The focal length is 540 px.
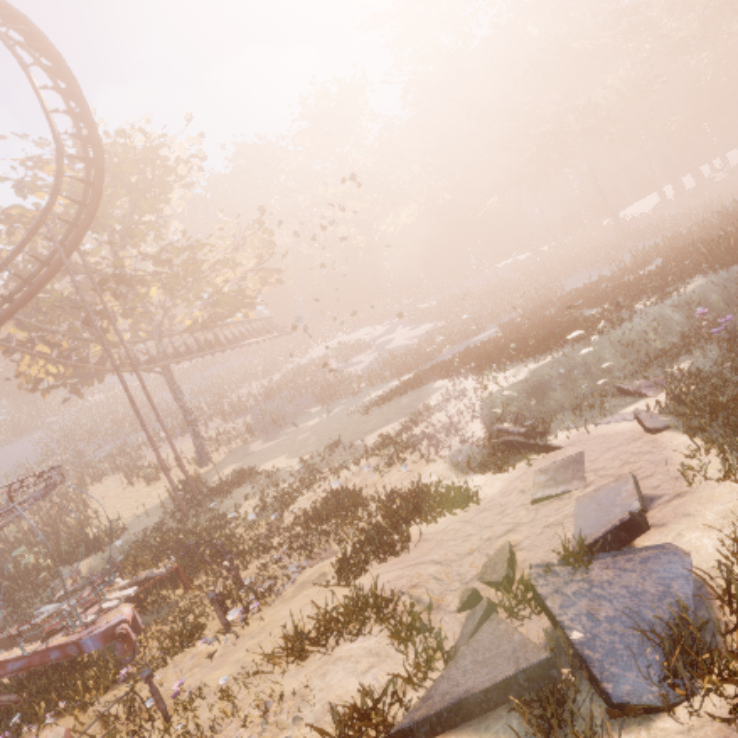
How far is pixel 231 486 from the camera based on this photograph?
72.2 ft

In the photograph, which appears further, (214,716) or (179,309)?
(179,309)

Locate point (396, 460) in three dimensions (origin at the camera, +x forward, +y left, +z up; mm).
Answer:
(15723, -876, -2547)

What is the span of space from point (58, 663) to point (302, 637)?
7.71 meters

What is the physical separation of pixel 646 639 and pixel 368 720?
10.1ft

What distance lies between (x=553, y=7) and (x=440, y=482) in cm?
5921

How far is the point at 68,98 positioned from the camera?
2078 cm

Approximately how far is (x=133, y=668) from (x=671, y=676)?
381 inches

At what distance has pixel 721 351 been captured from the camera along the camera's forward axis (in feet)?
38.9

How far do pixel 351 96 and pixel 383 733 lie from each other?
64.3 meters

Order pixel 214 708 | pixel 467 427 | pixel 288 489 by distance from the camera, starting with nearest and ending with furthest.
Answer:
1. pixel 214 708
2. pixel 467 427
3. pixel 288 489

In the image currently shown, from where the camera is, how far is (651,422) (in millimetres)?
10001

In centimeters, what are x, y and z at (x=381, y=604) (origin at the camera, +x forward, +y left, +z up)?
(817, -24, -335)

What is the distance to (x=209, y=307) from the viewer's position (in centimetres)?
3210

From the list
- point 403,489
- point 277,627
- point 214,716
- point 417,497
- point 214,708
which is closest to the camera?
point 214,716

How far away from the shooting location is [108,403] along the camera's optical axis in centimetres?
7213

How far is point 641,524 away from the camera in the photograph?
7.00 metres

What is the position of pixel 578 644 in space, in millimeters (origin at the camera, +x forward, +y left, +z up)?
(5503, -2130, -2734)

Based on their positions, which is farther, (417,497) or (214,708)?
(417,497)

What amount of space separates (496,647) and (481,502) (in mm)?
5093

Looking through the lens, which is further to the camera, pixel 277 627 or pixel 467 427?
pixel 467 427

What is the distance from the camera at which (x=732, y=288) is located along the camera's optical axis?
15134 mm

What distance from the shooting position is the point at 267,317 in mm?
44610
